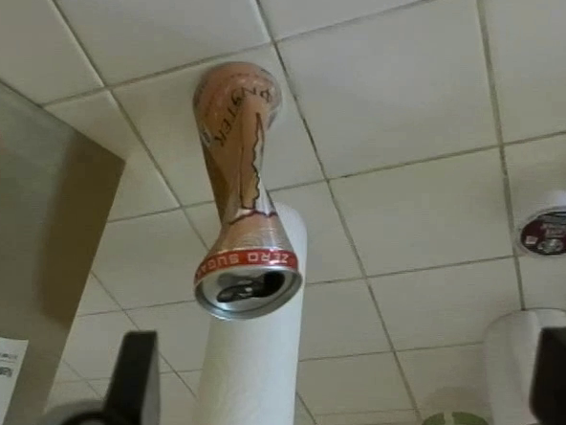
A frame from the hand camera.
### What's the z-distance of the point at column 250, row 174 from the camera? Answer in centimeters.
Roughly 34.6 cm from the viewpoint.

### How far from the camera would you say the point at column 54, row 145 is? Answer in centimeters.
Looks like 45.2 cm.

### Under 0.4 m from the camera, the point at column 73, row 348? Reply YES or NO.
NO

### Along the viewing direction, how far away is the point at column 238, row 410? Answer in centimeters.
Maybe 40.1 cm.

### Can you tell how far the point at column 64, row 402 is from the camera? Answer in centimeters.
Depth: 77.5 cm.

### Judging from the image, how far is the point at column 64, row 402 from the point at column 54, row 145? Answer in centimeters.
Best guess: 42.9 cm.

